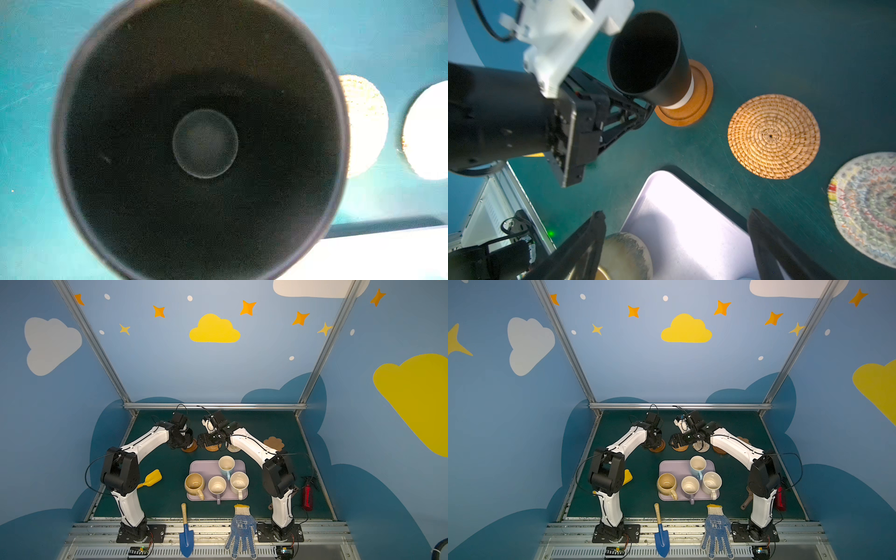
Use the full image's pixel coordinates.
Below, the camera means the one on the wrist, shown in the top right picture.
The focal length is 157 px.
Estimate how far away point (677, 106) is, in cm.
23.8
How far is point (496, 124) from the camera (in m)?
0.083
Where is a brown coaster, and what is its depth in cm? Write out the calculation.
Position in the image: (698, 104)
Endpoints: (671, 125), (707, 70)
Size in the image = √((707 - 671)² + (125 - 70)²) = 66 px
Physical size ≈ 10.3 cm
Depth = focal length × physical size / size in the image = 157 × 10.3 / 66 = 24.5 cm
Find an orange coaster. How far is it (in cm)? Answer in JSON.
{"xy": [774, 136], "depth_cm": 21.2}
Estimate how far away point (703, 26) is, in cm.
27.4
